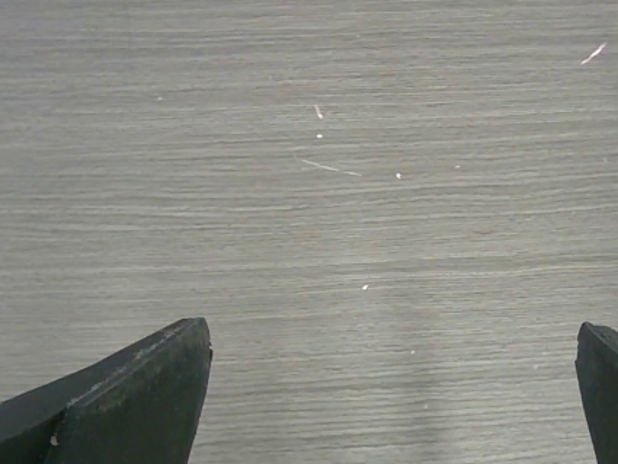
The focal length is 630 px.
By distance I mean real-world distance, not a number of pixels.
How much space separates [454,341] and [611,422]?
0.22 meters

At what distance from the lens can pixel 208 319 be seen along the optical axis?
358mm

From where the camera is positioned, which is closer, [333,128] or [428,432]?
[428,432]

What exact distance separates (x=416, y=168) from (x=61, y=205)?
21.1cm

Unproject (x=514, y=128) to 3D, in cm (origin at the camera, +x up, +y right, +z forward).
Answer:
(6.5, 12.9, 38.2)

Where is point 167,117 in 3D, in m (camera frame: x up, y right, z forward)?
(0.071, -0.086, 0.410)

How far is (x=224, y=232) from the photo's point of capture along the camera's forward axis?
376mm

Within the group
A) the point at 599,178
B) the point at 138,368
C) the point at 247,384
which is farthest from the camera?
the point at 599,178

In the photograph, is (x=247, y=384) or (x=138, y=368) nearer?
(x=138, y=368)

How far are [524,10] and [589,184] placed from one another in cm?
13.4

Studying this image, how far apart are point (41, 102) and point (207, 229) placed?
5.54 inches

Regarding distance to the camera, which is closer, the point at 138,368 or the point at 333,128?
the point at 138,368

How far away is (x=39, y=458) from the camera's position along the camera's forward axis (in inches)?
3.31

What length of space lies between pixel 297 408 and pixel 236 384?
35mm

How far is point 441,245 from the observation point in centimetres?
35.8

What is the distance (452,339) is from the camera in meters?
0.34

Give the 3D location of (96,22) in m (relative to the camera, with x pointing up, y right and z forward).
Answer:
(0.138, -0.138, 0.443)

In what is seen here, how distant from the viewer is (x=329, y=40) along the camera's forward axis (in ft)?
1.38

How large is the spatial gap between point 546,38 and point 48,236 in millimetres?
334

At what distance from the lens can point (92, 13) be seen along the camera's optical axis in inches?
17.56

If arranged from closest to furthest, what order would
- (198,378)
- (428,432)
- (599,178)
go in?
(198,378)
(428,432)
(599,178)

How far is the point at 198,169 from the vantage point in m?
0.39

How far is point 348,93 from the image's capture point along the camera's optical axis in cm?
40.3
